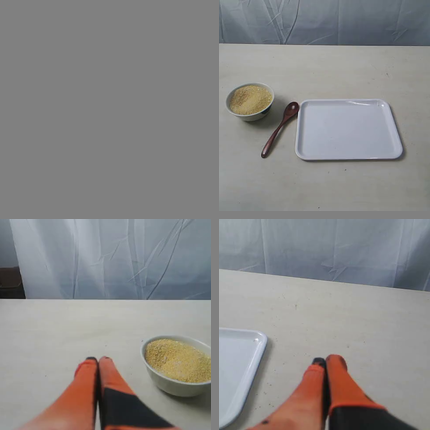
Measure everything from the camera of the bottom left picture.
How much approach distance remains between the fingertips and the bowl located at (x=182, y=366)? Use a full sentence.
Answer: In the pointing direction, the distance still to close between the jaws and the bowl located at (x=182, y=366) is 0.190 m.
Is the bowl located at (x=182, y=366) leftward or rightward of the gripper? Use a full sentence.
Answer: Horizontally, the bowl located at (x=182, y=366) is offset from the gripper to the right.
